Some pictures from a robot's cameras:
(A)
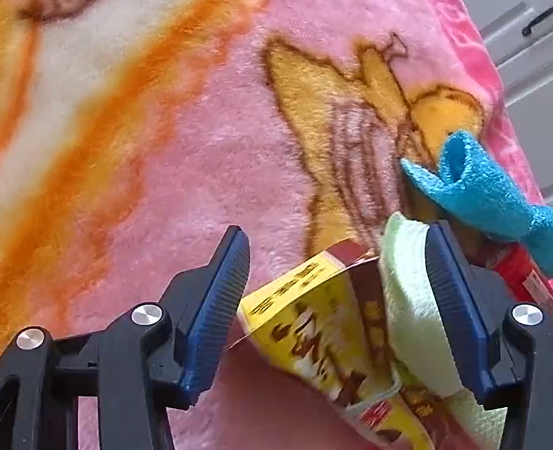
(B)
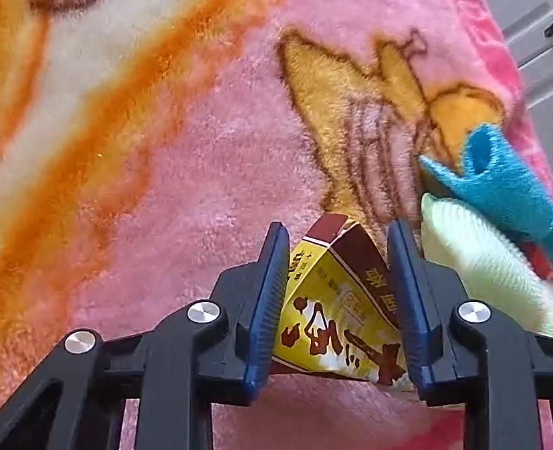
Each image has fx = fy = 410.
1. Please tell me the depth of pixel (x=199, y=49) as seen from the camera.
I'd say 0.168 m.
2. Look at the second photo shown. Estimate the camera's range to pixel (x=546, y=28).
About 0.670 m from the camera.
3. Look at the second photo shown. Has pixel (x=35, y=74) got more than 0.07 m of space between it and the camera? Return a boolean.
true
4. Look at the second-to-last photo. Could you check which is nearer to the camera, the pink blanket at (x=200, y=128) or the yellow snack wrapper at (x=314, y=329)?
The yellow snack wrapper is closest.
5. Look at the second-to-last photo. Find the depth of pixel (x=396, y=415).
Its depth is about 0.153 m.
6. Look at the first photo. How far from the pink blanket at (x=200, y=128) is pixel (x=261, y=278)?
They're about 0.065 m apart.
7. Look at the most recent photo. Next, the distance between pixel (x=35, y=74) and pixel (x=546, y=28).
I'd say 0.932 m.
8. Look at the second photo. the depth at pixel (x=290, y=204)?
It's 0.172 m away.
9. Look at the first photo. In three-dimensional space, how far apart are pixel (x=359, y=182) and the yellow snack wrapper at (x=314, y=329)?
Looks like 0.105 m.
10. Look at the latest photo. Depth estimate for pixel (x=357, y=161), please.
Roughly 0.200 m.
